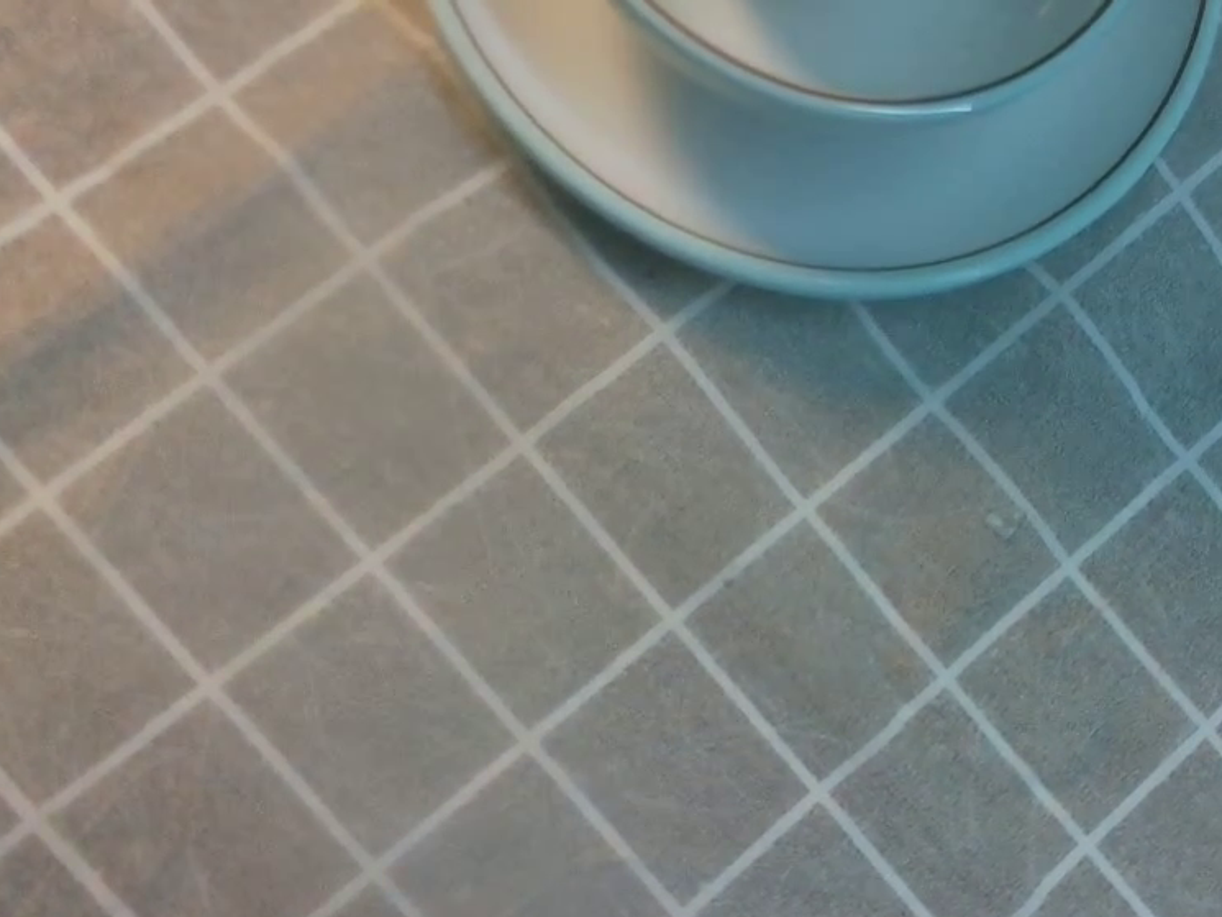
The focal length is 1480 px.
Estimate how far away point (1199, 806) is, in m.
0.34
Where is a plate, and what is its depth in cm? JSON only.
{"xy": [827, 207], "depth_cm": 31.7}
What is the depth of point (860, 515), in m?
0.33
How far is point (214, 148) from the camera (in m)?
0.30
